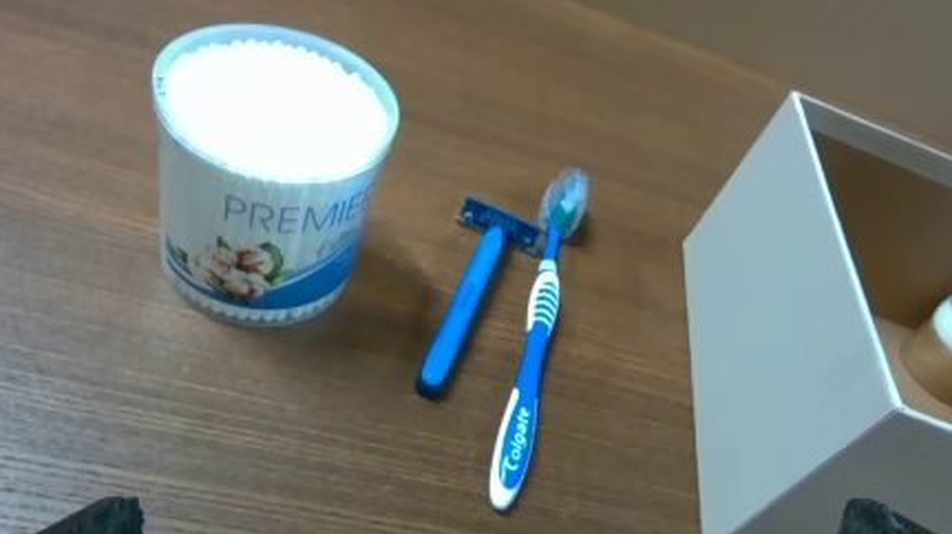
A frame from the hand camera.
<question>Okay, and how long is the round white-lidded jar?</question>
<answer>Approx. 108 mm.</answer>
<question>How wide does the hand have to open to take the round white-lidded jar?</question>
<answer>Approx. 69 mm.</answer>
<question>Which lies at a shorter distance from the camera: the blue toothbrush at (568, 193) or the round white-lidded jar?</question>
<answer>The round white-lidded jar.</answer>
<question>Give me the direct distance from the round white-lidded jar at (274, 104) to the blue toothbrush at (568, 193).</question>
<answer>Approx. 166 mm.</answer>
